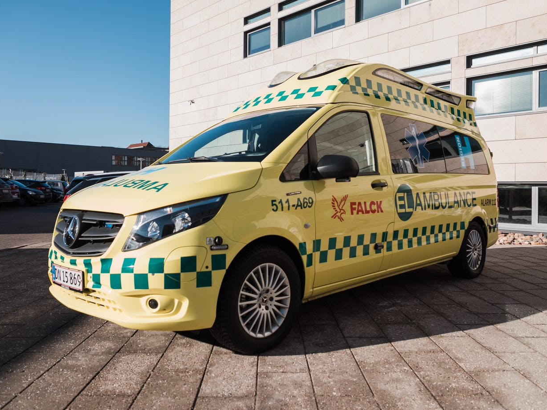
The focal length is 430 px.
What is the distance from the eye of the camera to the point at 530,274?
5.59m

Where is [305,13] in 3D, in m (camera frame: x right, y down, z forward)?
(1.08, -6.40, 14.17)

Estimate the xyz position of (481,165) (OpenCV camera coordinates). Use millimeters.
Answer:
(2683, -509, 5433)

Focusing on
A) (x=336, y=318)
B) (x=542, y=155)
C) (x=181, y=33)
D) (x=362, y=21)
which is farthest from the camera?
(x=181, y=33)

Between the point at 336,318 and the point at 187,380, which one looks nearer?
the point at 187,380

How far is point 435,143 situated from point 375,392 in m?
3.11

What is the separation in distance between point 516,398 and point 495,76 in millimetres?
9531

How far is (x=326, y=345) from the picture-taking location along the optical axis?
3.10 m

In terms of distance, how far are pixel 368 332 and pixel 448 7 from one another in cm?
998

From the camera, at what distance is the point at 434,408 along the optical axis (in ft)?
7.30

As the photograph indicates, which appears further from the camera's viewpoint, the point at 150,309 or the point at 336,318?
the point at 336,318

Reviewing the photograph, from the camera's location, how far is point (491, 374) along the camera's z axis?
103 inches

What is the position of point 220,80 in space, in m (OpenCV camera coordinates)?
(-2.10, -4.95, 16.92)

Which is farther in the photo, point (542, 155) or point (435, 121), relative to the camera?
point (542, 155)

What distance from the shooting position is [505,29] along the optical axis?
966cm

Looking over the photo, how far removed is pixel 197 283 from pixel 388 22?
1125 centimetres

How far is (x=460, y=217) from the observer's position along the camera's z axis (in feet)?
15.9

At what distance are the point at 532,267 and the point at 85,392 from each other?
19.8 feet

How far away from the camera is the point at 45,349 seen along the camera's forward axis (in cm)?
306

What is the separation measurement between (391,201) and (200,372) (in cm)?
220

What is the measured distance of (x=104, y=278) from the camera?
8.80ft

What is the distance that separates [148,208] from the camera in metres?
2.63

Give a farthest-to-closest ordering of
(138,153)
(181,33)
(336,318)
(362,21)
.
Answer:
(138,153) > (181,33) > (362,21) > (336,318)
